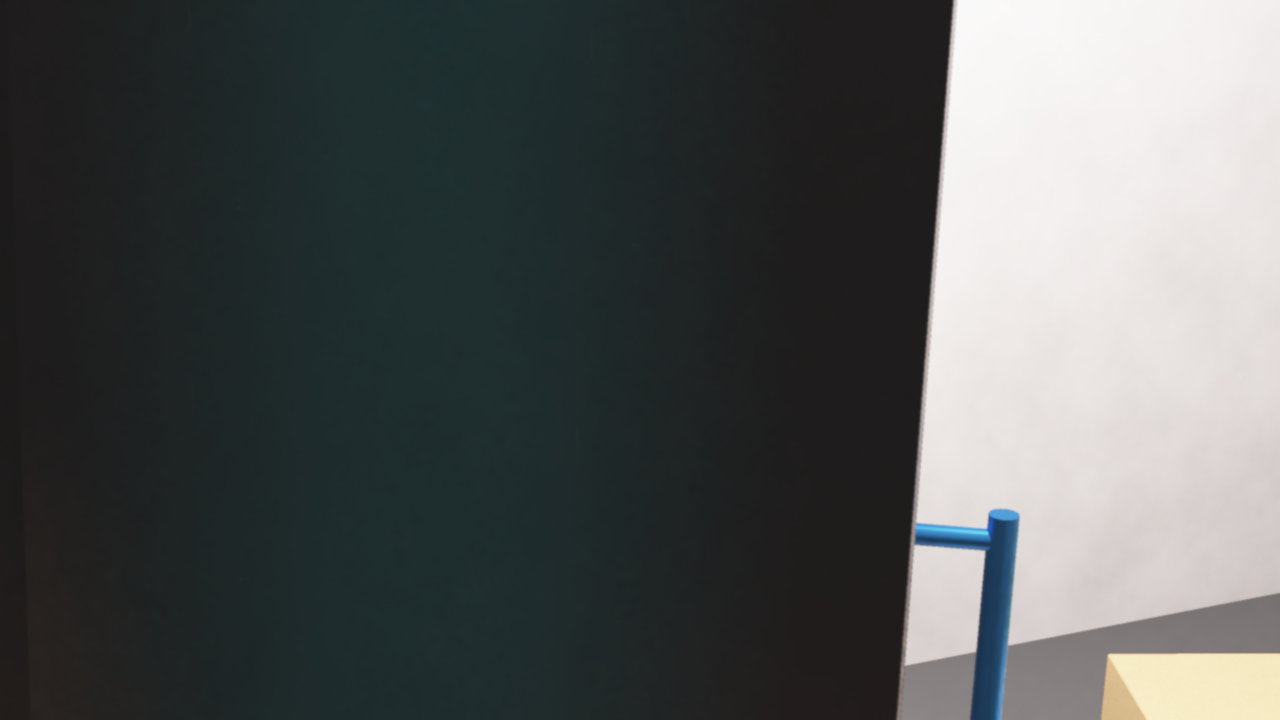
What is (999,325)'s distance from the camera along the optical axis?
5.402 feet

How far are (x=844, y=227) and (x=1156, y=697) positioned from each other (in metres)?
0.891

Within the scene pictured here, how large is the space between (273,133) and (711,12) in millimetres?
117

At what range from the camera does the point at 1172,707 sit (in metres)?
1.497

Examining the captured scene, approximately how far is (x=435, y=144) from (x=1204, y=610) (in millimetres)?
1201

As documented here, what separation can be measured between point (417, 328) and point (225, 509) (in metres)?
0.076

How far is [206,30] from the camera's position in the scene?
690mm

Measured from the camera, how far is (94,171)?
27.86 inches

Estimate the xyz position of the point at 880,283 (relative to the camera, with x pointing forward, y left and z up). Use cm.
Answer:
(67.8, -5.9, 1.9)

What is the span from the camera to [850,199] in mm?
673

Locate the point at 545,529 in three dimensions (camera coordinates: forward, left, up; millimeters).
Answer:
(715, 24, -44)

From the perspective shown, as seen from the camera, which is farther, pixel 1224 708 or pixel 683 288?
pixel 1224 708

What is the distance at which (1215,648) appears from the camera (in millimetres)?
1737

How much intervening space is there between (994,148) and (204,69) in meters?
0.965

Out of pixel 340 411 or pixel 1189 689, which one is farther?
pixel 1189 689

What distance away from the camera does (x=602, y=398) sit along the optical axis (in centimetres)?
70.1

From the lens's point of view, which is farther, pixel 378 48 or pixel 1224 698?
pixel 1224 698

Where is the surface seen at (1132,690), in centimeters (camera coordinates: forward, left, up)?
(151.5, -27.0, -18.1)

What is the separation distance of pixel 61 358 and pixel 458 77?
0.135 meters

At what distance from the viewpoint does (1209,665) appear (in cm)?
155.1

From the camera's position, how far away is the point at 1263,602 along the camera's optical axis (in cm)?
180.9
